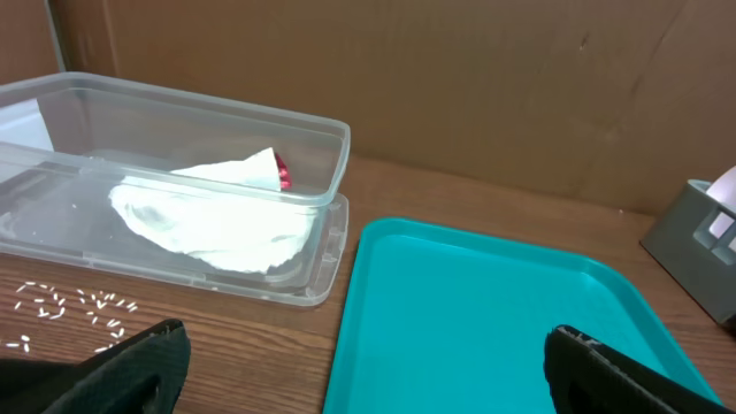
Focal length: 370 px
Q: Is the spot at pixel column 222, row 235 more remote from the camera than the spot at pixel column 122, row 28? Answer in JSON.
A: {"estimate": false}
Q: Do you think the spot at pixel column 480, row 376 or the spot at pixel column 642, row 169 is closer to the camera? Answer in JSON.
A: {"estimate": "spot at pixel column 480, row 376"}
Q: What is the depth value of the spot at pixel column 263, row 100 in millimetres? Answer in JSON.
A: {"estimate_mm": 600}
Q: The spot at pixel column 222, row 235 from the spot at pixel column 122, row 28, distance in millimetres? Answer in JSON.
A: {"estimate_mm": 460}
